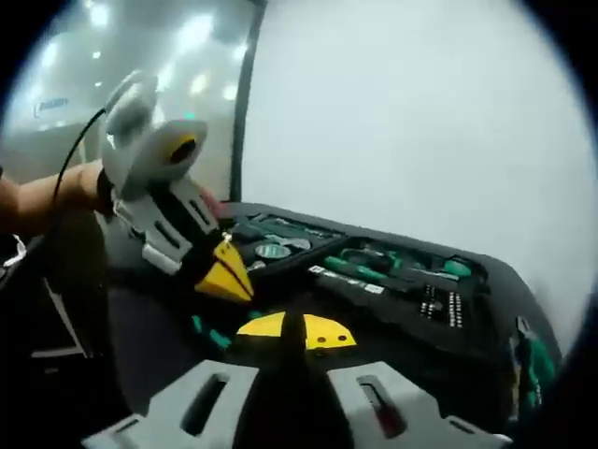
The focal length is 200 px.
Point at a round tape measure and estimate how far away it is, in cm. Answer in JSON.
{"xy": [274, 251], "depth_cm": 29.9}
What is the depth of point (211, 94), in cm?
80.6
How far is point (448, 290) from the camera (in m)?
0.19
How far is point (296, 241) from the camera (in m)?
0.35
